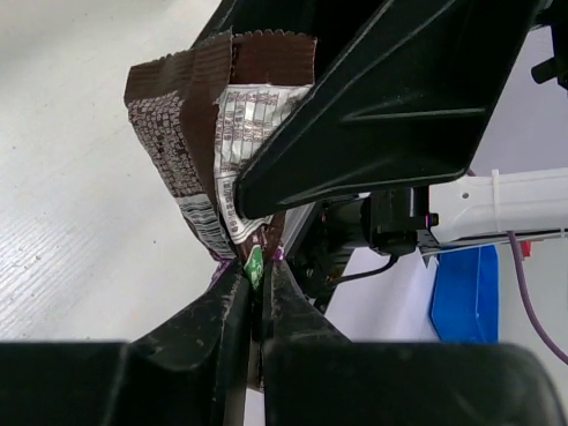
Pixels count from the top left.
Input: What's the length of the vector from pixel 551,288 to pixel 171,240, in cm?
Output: ~283.1 cm
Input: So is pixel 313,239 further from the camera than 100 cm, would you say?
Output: no
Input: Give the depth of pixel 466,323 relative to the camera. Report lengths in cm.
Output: ~84.9 cm
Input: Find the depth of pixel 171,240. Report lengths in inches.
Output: ~15.0 in
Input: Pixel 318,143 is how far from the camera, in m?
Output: ~0.122 m
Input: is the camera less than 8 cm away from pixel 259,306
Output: no
